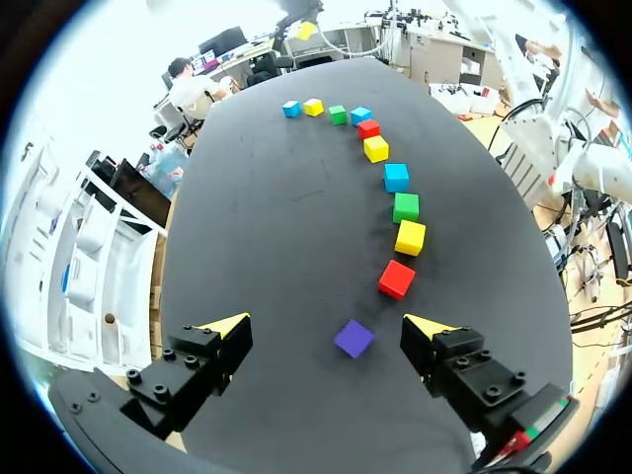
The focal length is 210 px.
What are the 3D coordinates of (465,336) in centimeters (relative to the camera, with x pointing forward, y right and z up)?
(6.7, 5.9, -4.0)

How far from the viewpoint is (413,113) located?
36.7cm

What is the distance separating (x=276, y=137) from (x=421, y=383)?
497mm

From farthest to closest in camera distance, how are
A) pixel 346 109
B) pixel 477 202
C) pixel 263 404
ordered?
1. pixel 346 109
2. pixel 477 202
3. pixel 263 404

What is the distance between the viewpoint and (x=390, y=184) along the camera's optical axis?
27.3 centimetres

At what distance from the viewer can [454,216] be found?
25.2cm

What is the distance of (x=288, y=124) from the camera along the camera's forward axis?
42.0cm

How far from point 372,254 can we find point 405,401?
0.188 metres

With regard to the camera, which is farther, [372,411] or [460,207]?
[460,207]

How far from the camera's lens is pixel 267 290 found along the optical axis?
0.262 m

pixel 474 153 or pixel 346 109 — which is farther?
pixel 346 109

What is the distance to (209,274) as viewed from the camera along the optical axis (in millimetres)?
290

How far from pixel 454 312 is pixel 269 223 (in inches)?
11.14

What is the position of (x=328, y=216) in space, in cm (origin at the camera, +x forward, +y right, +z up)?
(29.2, 0.4, 3.5)

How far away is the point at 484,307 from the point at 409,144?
0.959 ft

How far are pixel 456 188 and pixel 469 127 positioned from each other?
6.005ft

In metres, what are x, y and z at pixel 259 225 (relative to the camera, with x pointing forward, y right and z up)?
(0.308, -0.102, 0.025)

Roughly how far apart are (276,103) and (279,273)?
50.2 cm

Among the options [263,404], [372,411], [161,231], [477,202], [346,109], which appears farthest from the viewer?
[161,231]

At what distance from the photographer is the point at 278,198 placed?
1.062 ft

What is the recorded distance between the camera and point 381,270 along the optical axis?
245 millimetres

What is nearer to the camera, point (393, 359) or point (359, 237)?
point (393, 359)

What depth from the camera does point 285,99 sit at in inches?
19.35
